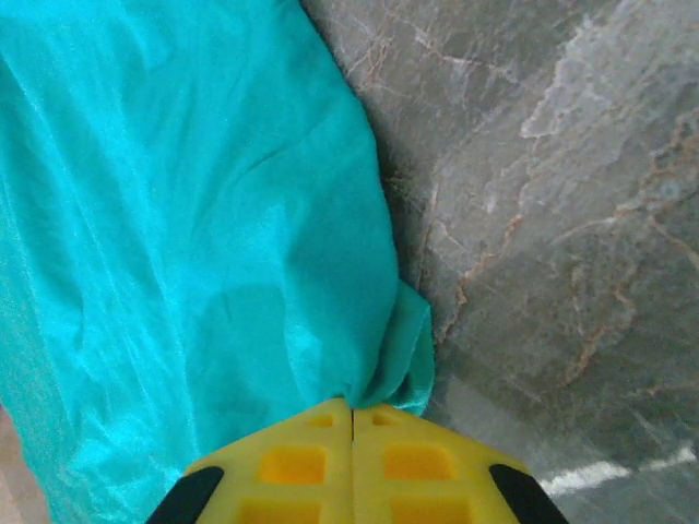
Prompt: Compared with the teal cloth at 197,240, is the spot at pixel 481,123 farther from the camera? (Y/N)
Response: N

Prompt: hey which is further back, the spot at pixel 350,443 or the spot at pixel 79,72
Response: spot at pixel 79,72

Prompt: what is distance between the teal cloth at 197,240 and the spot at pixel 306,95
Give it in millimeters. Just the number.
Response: 66

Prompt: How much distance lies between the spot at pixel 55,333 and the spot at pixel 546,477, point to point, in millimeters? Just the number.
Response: 307

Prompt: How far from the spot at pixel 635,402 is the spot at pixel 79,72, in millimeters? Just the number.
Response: 221

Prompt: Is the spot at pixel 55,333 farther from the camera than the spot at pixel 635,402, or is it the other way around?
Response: spot at pixel 55,333

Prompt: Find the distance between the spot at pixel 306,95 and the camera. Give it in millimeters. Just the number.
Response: 104

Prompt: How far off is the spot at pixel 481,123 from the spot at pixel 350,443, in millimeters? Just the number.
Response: 63

